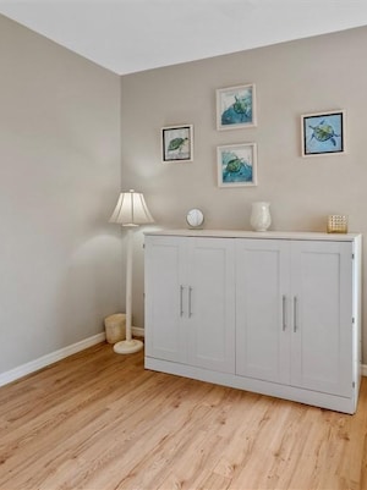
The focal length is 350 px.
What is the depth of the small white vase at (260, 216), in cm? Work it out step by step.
Edges: (260, 201), (260, 231)
True span ≈ 23.7 cm
Span in the image = 231 - 201 = 30 px
Distance = focal length × true span / span in the image = 350 × 23.7 / 30 = 276.5 cm
